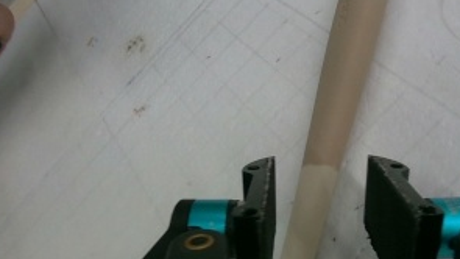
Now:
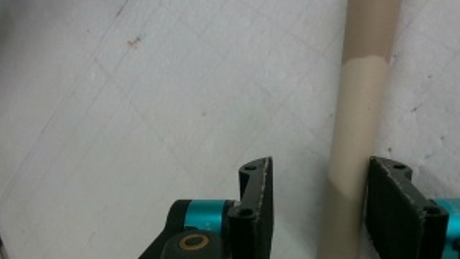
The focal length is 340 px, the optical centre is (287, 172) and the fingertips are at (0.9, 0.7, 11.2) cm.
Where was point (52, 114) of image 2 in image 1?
[56, 161]
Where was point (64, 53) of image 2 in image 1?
[77, 109]
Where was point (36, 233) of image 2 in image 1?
out of view
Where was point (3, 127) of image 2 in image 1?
[10, 164]
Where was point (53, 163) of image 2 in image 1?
[51, 205]
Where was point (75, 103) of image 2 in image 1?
[80, 154]
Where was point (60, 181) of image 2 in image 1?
[54, 223]
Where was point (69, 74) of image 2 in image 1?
[78, 127]
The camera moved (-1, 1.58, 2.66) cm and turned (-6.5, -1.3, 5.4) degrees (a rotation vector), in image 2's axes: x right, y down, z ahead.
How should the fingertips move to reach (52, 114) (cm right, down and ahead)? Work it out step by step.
Match in image 1: (56, 161)
Lens distortion: small
Without the rotation = (56, 161) rotated by (6.5, 1.3, -5.4) degrees = (64, 144)
Disparity in y = 144 - 114 = 30 px
Pixels from centre = 144 - 172 = -28 px
Depth = (focal length · move down - pixels from centre · move ahead) / disparity = (340 · 1.58 - (-28) · 2.66) / 30 = (537.2 - (-74.48)) / 30 = 611.68 / 30 = 20.4 cm
Right of the camera ≈ -14.3 cm
Down from the camera ≈ -3.5 cm
Offset = (right, down, depth) - fingertips = (-14.3, -3.5, 20.4) - (0.9, 0.7, 11.2) = (-15.2, -4.2, 9.2) cm
If I closed now, would that point be between the fingertips? no
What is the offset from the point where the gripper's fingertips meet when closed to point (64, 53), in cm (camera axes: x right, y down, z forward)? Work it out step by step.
Match in image 1: (77, 109)
Lens distortion: small
Without the rotation = (77, 109) rotated by (6.5, 1.3, -5.4) degrees = (76, 90)
Disparity in y = 90 - 53 = 37 px
Pixels from centre = 90 - 172 = -82 px
Depth = (focal length · move down - pixels from centre · move ahead) / disparity = (340 · 1.58 - (-82) · 2.66) / 37 = (537.2 - (-218.12)) / 37 = 755.32 / 37 = 20.4 cm
Right of the camera = (x - centre x) · depth / focal length = (64 - 287) · 20.4 / 340 = -13.4 cm
Down from the camera = (y - centre y) · depth / focal length = (53 - 172) · 20.4 / 340 = -7.1 cm
Offset = (right, down, depth) - fingertips = (-13.4, -7.1, 20.4) - (0.9, 0.7, 11.2) = (-14.3, -7.8, 9.2) cm
If I closed now, would that point be between the fingertips? no
